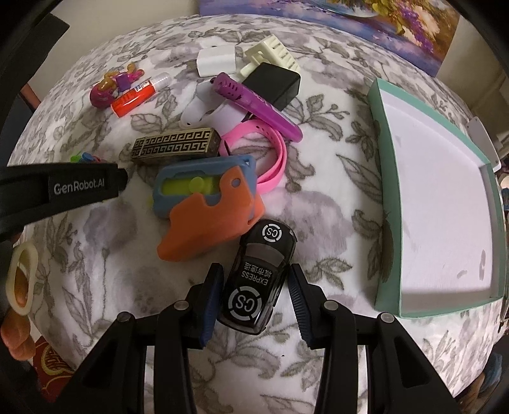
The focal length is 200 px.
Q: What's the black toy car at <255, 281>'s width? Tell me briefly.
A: The estimated width of the black toy car at <255, 281> is 30 mm.
